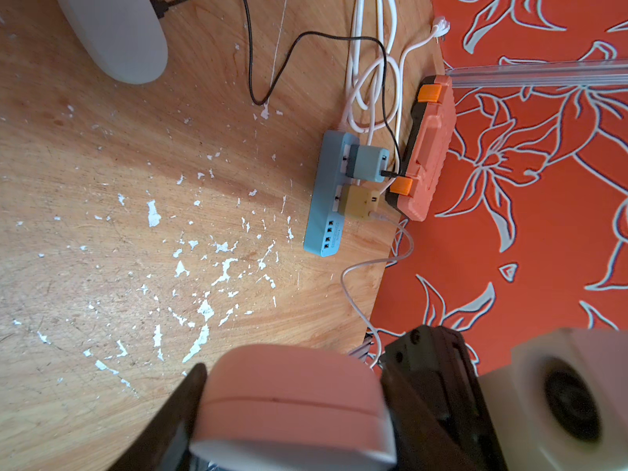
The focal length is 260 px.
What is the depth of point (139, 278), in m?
0.210
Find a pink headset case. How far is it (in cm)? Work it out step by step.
Location: (291, 403)
Edge pixels: (199, 407), (386, 407)
Span in the image = 386 - 199 = 187 px
Actual span ~ 5.1 cm
Distance = focal length * actual span / span in the image = 260 * 5.1 / 187 = 7.1 cm
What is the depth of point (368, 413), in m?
0.069
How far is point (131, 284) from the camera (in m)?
0.206
